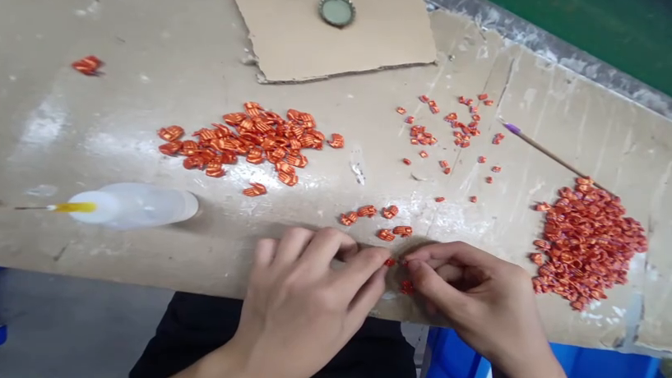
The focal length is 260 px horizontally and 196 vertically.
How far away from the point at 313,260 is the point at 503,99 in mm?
286

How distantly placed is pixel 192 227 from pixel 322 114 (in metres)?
0.166

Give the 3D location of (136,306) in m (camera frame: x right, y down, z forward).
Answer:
(-0.718, 0.569, 0.958)

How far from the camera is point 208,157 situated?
21.5 centimetres

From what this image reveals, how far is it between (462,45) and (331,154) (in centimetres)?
20.0

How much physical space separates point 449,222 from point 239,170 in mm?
208

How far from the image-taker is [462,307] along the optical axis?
17.7cm

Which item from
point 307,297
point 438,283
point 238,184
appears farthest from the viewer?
point 238,184

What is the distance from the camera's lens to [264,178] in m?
0.227

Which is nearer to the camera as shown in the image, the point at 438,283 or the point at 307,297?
the point at 307,297

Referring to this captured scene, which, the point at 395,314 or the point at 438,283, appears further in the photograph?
the point at 395,314

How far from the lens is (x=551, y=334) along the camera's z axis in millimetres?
270

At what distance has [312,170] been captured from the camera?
233 mm

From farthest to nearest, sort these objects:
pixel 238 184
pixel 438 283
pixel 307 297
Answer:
pixel 238 184, pixel 438 283, pixel 307 297

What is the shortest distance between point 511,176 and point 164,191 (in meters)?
0.320

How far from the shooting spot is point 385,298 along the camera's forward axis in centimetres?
23.4

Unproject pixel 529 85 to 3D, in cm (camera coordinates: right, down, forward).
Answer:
(21.1, -15.0, 27.4)

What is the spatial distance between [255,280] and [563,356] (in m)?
0.815

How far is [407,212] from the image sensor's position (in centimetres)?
24.2

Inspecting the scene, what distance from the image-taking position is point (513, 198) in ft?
0.875

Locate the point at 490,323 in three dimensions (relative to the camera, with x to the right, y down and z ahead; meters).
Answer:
(0.110, 0.128, 0.167)

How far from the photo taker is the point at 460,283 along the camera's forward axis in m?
0.221
